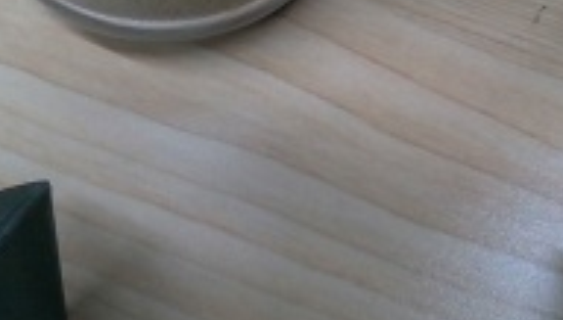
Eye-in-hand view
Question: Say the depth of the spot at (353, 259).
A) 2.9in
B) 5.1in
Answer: A)

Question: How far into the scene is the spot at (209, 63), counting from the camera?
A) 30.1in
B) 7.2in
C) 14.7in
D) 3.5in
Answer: D)

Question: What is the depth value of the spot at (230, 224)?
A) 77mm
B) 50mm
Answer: A)

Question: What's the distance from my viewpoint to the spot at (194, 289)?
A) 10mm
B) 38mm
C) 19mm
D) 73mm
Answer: D)

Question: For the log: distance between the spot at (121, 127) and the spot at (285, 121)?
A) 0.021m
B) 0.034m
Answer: A)

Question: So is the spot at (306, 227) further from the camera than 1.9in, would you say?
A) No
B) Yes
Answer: B)

